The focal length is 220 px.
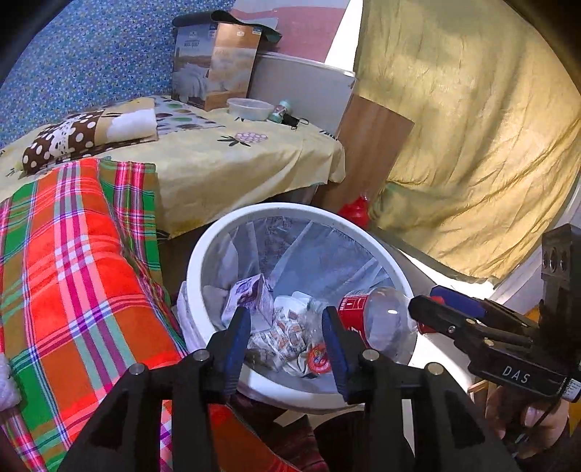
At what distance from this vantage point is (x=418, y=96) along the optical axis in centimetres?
62.9

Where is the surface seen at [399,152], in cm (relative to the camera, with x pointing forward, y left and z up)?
(77.5, -45.9, 42.3)

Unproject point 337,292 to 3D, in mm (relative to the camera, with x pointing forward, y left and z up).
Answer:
(324, -72, -56)

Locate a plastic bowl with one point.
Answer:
[250, 107]

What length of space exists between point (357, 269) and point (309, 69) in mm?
1038

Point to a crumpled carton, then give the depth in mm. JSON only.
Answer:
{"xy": [250, 294], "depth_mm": 263}

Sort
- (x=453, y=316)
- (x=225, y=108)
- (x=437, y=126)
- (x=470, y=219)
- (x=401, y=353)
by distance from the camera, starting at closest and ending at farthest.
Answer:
1. (x=453, y=316)
2. (x=401, y=353)
3. (x=437, y=126)
4. (x=470, y=219)
5. (x=225, y=108)

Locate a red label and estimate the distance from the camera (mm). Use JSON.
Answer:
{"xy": [353, 310], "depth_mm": 199}

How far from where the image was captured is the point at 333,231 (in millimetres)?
302

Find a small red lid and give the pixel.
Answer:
(317, 359)

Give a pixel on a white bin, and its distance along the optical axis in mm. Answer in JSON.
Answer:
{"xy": [203, 261], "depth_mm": 189}

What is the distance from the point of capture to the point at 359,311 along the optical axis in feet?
0.63

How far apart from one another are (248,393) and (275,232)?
0.691 feet

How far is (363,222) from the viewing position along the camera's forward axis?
954mm

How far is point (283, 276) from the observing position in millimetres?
347

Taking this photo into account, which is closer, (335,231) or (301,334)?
(301,334)

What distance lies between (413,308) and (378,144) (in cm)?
89.0

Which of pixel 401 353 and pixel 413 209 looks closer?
pixel 401 353

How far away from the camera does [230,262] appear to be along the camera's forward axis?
0.26m

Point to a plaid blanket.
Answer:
(72, 253)

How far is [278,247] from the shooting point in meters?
0.32

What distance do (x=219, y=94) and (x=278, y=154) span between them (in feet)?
2.05

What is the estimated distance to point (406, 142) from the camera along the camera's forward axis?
2.488 ft
